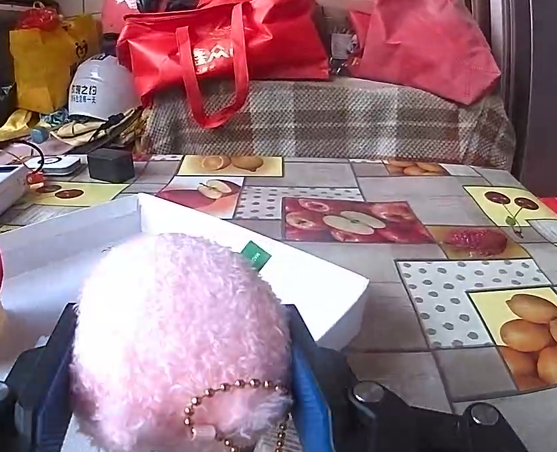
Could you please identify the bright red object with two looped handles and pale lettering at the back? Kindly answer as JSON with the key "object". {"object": "bag"}
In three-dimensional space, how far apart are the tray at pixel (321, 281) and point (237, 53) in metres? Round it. approximately 0.54 m
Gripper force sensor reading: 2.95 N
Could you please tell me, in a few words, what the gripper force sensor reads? It reads 2.95 N.
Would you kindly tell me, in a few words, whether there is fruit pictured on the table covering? Yes, there is.
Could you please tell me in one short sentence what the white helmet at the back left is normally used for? It is normally worn to protect a person's head.
